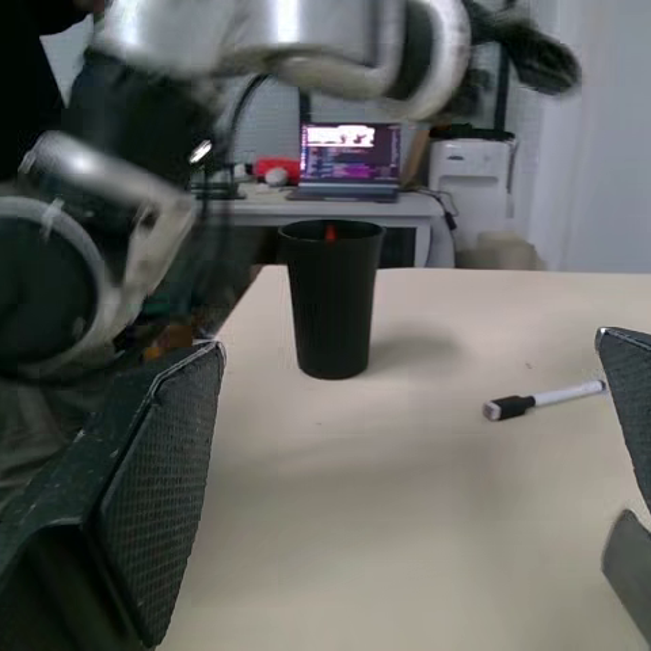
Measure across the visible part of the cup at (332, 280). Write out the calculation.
True span ≈ 13.4 cm
Edge pixels: (332, 221), (332, 379)
Span in the image = 379 − 221 = 158 px
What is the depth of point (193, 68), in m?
0.234
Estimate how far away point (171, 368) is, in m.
0.078
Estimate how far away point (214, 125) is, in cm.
25.8
